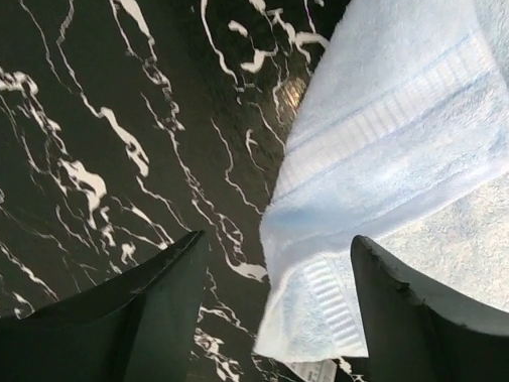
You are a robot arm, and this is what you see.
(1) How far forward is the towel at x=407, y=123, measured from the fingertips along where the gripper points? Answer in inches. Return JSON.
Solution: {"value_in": 3.7}
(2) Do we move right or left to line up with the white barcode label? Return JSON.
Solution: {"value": "right"}
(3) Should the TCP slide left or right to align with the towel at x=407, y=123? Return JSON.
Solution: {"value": "right"}
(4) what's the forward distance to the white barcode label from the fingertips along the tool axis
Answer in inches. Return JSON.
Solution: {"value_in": 0.2}
